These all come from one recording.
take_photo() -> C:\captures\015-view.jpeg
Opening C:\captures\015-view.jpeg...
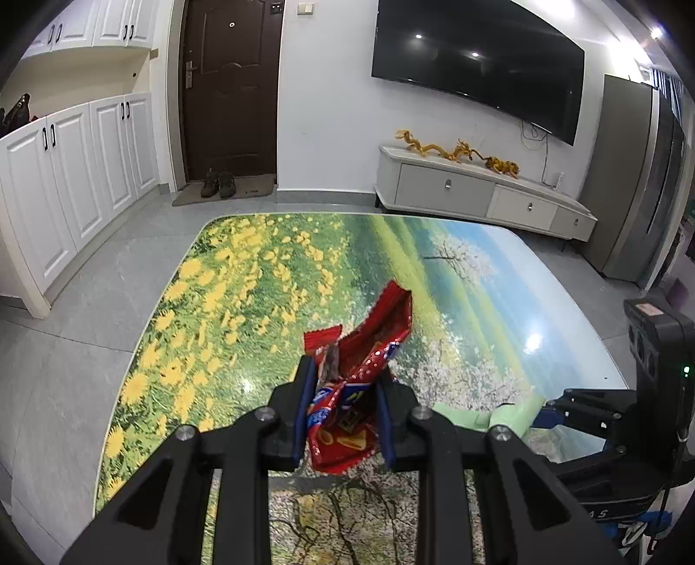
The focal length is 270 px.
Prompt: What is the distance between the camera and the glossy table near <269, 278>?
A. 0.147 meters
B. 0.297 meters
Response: B

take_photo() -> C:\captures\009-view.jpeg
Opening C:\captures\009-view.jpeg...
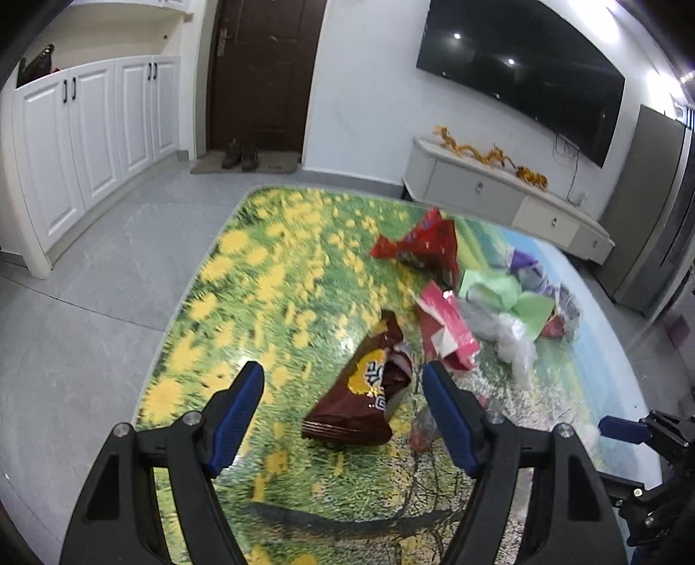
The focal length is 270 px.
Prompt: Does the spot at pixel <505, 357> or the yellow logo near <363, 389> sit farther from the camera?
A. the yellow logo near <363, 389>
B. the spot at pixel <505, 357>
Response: B

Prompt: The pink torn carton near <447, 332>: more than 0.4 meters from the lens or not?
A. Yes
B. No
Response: B

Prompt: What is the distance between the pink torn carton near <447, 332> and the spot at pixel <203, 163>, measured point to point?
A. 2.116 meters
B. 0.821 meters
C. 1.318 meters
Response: A

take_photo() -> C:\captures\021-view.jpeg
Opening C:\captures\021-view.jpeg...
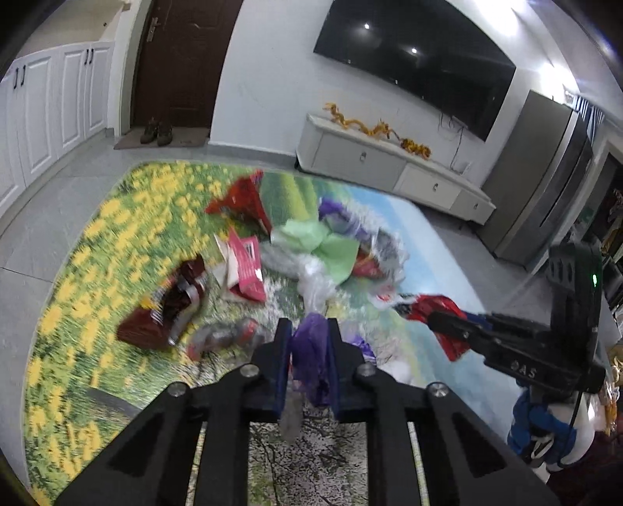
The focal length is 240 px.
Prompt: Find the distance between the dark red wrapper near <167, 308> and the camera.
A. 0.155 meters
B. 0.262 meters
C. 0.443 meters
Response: A

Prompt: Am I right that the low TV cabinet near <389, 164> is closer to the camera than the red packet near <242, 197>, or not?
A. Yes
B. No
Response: B

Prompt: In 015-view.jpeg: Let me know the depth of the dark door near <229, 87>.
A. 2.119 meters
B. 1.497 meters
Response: B

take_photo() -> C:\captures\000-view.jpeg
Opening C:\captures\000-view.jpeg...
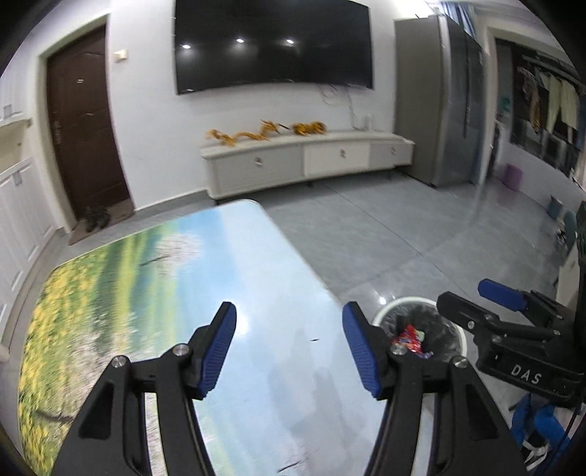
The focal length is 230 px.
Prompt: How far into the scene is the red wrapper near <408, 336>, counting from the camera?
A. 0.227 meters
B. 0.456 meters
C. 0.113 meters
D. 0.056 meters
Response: B

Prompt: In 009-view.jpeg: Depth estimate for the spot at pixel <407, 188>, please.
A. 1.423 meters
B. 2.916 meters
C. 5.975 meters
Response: A

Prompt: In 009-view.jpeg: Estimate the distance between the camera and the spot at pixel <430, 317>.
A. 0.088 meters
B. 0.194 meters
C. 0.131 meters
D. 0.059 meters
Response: B

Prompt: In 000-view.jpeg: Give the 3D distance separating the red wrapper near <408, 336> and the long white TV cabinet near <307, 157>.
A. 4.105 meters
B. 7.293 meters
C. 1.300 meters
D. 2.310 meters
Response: C

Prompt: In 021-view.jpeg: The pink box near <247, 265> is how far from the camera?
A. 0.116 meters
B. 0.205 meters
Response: B

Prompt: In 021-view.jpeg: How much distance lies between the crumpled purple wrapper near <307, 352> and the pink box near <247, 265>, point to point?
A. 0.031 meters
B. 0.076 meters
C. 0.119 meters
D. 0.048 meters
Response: C

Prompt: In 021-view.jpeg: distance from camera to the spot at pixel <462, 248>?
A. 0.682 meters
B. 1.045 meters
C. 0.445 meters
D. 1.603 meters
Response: D

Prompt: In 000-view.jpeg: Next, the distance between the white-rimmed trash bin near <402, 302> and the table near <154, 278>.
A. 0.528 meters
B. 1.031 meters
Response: A

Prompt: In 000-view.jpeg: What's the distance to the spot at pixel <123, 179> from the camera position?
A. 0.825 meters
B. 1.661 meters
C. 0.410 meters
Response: B

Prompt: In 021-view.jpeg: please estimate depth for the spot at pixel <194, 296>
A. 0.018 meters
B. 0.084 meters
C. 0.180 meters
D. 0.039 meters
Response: C

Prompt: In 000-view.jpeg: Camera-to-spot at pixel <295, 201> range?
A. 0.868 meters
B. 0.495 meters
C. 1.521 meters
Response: C

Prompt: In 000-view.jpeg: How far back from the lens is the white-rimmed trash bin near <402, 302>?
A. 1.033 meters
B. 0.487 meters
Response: B

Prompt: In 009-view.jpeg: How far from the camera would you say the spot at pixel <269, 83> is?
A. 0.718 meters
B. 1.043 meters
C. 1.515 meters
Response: C

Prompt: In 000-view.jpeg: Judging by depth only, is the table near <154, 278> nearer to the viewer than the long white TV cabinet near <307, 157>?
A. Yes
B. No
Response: A

